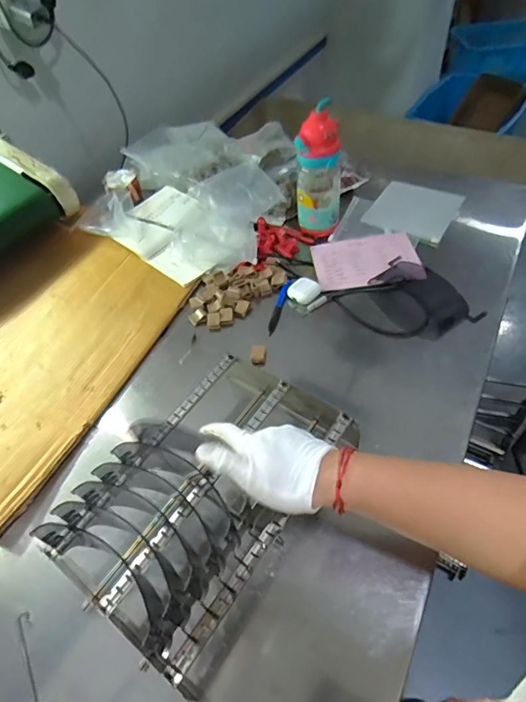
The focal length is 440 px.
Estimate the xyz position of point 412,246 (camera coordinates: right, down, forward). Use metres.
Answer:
(0.257, -0.178, 0.763)

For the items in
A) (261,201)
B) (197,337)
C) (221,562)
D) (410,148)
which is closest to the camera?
(221,562)

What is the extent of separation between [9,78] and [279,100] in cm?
92.4

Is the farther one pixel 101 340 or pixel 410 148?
pixel 410 148

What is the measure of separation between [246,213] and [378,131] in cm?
97.5

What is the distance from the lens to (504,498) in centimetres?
36.3

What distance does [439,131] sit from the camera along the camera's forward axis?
1.427 meters

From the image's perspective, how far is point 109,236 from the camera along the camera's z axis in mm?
806

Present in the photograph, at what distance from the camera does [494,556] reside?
355 mm

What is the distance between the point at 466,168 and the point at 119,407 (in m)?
1.452

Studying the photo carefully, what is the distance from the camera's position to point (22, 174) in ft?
2.583

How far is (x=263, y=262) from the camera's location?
0.776m

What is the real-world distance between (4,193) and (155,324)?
363mm

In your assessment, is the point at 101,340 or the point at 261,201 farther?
the point at 261,201

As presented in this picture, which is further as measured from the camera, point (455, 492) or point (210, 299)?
point (210, 299)

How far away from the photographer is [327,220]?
0.783 metres

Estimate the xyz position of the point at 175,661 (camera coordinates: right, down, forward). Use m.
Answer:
(-0.074, 0.263, 0.377)

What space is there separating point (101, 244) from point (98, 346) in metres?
0.226

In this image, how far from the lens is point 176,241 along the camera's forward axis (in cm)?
77.1

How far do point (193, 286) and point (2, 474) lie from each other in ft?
1.254

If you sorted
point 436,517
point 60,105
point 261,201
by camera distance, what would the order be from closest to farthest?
1. point 436,517
2. point 261,201
3. point 60,105

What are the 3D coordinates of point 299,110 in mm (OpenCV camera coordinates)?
(131, -850, 1576)

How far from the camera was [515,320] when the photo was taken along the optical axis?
1.713 meters
